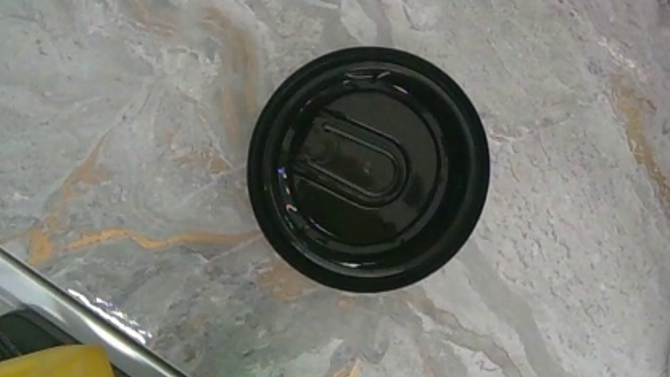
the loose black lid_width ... 90 millimetres
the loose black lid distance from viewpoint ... 249 millimetres
